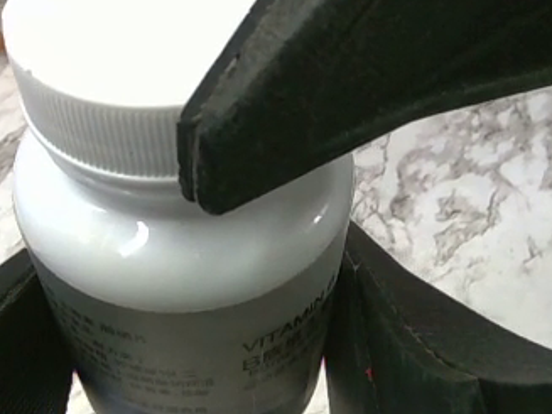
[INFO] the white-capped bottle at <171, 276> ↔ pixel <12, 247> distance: 0.43 m.
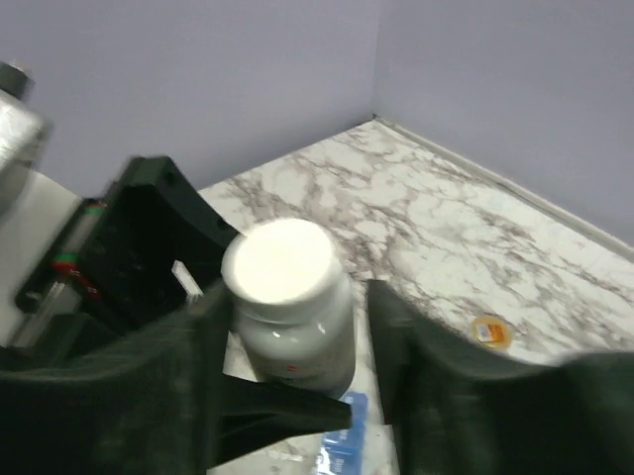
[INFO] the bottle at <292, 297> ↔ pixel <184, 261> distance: 0.08 m.
